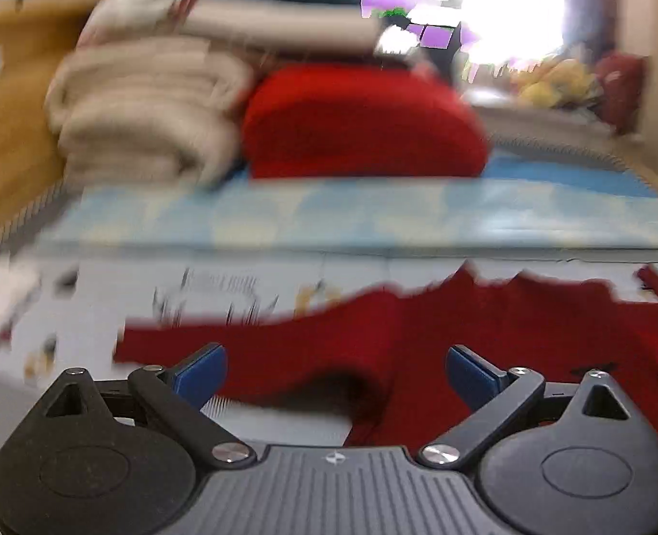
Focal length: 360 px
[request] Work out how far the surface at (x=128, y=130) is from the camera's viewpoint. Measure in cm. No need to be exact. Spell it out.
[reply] seventy-three centimetres
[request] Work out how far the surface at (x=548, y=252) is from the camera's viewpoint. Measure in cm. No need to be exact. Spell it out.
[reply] sixty-one centimetres
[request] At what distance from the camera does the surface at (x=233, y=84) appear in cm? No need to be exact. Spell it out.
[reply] seventy-five centimetres
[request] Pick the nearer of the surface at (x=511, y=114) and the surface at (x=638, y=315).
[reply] the surface at (x=638, y=315)
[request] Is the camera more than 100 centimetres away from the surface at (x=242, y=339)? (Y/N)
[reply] N
